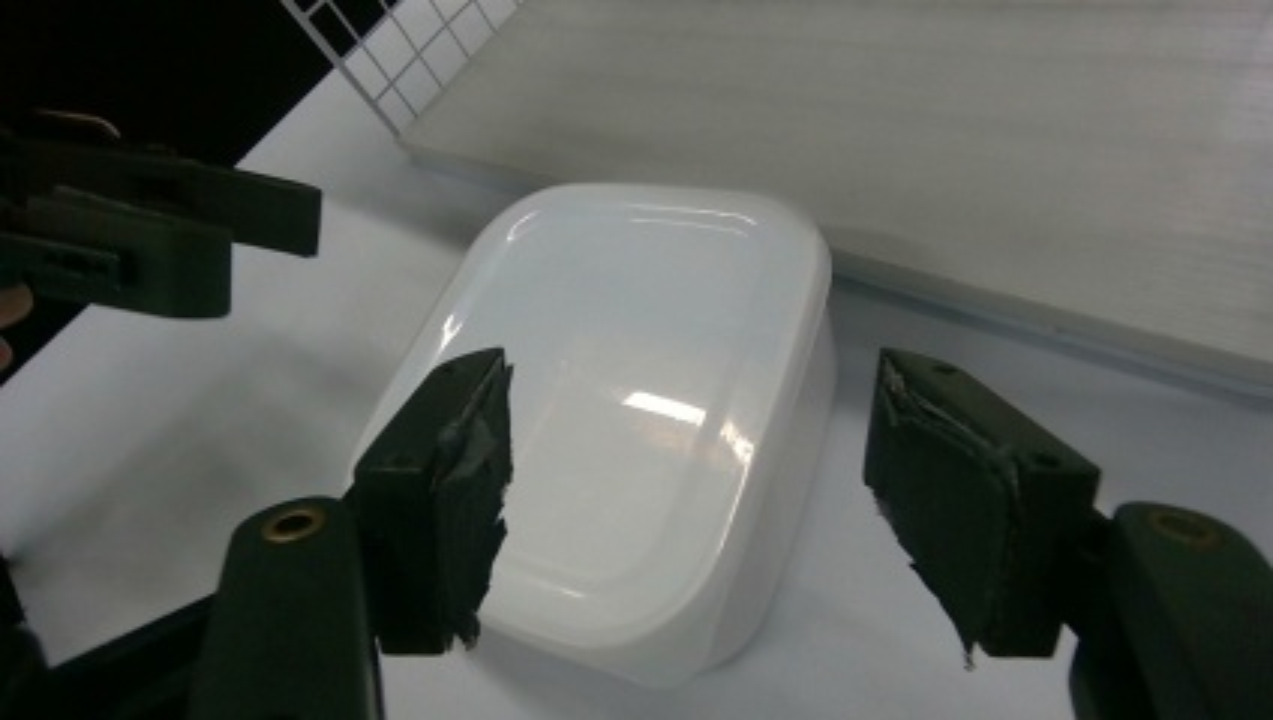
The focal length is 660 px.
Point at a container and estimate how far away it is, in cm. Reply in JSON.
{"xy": [644, 292], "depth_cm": 17.3}
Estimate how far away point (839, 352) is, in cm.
21.3
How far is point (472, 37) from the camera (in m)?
0.418
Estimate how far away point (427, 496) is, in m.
0.068
